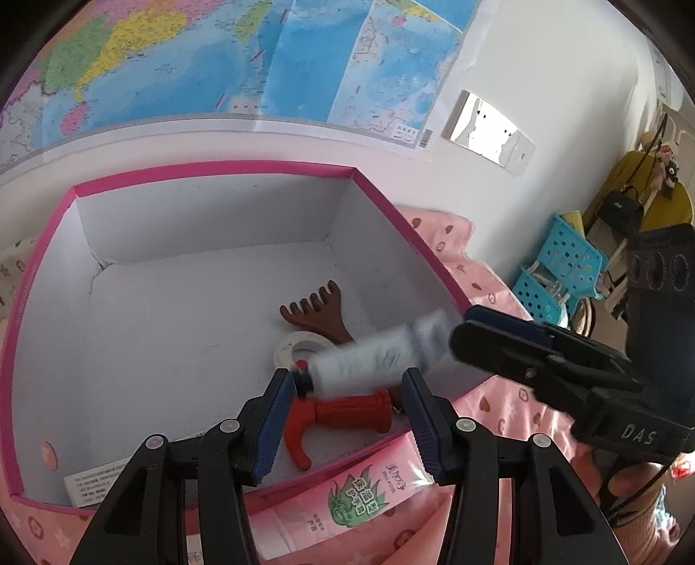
Would you say the pink box near 208,167 is behind the pink-green tube near 347,500, depth-wise, from the camera's view? Format: JSON
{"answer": true}

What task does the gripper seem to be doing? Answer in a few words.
Moving items into or out of a box

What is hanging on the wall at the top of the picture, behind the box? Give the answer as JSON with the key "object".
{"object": "map"}

What is the direct line distance between pixel 313,208 and the pink box near 208,167? Answer in cm. Format: JSON
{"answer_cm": 12.3}

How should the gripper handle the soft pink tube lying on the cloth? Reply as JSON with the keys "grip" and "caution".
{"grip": "close the fingers gently across the body of the tube", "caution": "avoid squeezing hard, as the contents could be forced out"}

